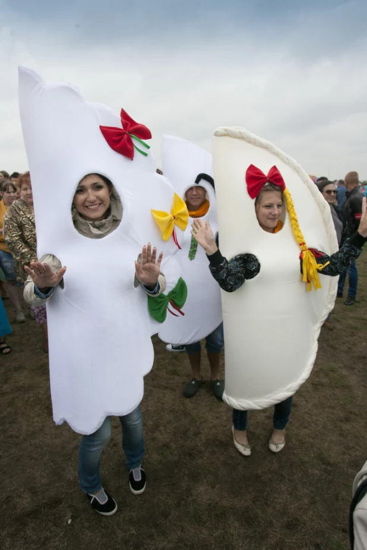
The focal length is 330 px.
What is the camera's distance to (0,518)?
5.94ft

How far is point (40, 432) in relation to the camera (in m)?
2.44

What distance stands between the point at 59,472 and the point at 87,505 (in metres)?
0.34

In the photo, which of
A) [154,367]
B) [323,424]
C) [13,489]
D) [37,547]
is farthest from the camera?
[154,367]

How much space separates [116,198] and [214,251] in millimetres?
529

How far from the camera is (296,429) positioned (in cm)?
238

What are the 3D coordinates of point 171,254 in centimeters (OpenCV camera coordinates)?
(-6, -11, 175)

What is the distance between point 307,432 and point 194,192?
6.38 feet

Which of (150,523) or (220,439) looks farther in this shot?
(220,439)

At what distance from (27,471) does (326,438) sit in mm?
2001

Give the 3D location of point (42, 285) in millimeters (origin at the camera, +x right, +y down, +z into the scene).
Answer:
(-571, 42, 1343)

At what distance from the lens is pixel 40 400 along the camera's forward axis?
110 inches

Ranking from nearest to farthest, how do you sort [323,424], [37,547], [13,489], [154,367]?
[37,547] < [13,489] < [323,424] < [154,367]

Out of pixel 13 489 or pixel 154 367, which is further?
pixel 154 367

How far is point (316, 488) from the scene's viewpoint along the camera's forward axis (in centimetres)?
194

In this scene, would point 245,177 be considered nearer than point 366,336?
Yes

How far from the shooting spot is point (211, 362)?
2.77 metres

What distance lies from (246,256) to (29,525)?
1.85 meters

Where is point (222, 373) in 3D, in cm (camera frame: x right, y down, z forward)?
(36, 92, 309)

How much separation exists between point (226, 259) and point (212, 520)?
1.40m

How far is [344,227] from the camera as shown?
4582 mm

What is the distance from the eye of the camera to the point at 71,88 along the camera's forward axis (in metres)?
1.41

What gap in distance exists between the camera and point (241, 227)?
1805 mm
